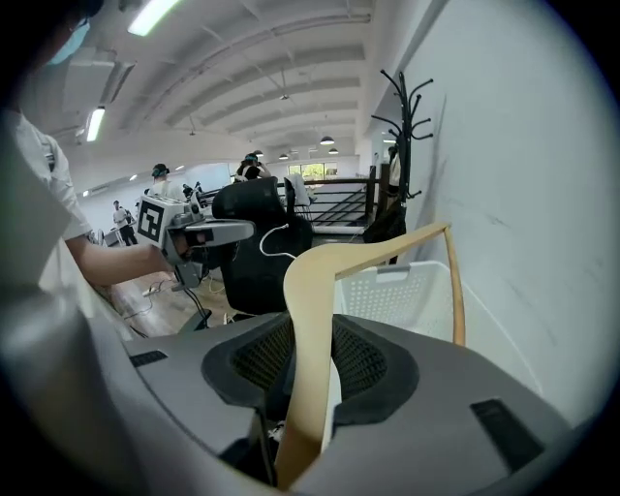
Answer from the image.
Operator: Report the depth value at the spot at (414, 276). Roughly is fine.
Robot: 11 inches
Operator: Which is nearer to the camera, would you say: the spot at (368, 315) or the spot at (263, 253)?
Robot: The spot at (368, 315)
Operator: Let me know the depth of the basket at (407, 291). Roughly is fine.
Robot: 12 inches
